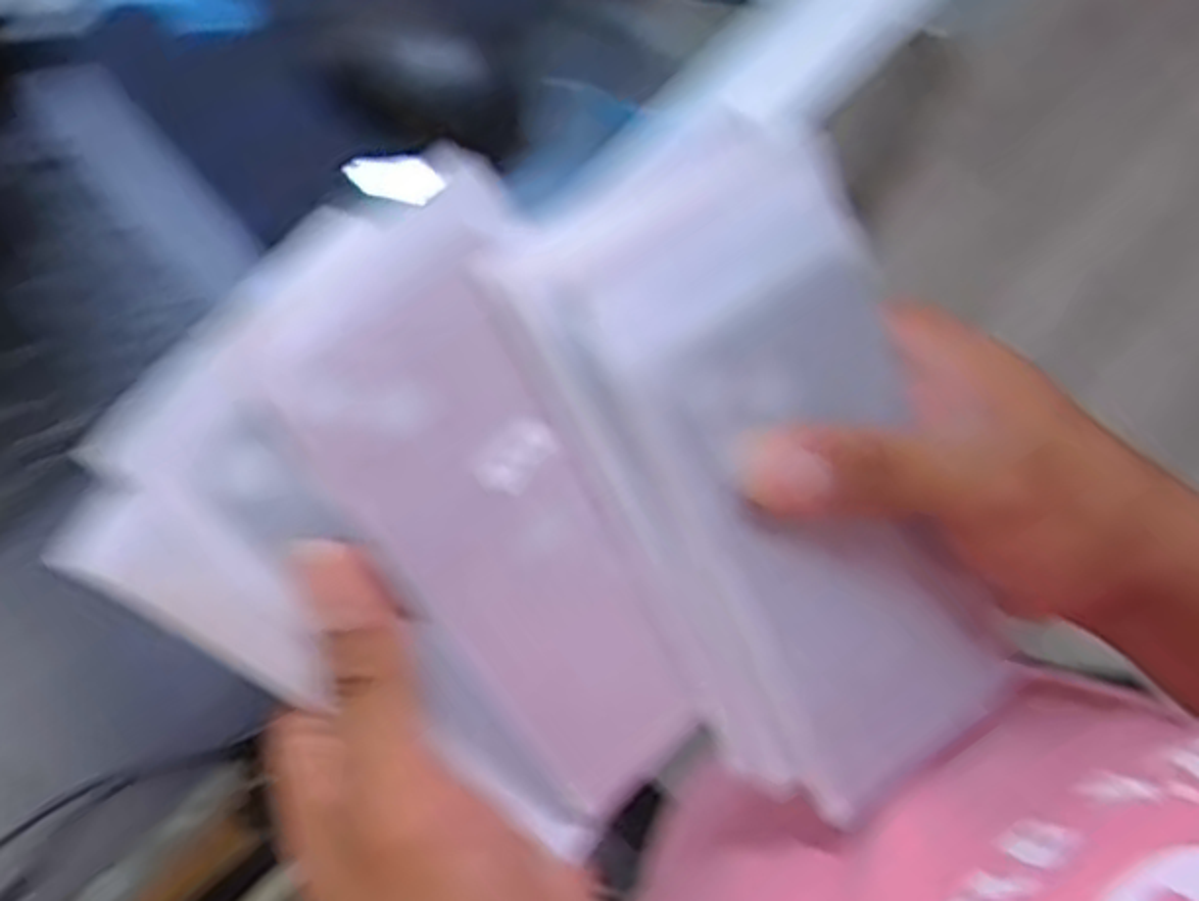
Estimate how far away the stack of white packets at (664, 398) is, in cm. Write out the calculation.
Edge pixels: (631, 167), (925, 759)
Physical size ~ 17.7 cm
Apparent size = sqrt((925 - 631)**2 + (759 - 167)**2) = 661 px
Focal length ~ 1190 px
Distance = focal length * physical size / apparent size = 1190 * 17.7 / 661 = 31.9 cm
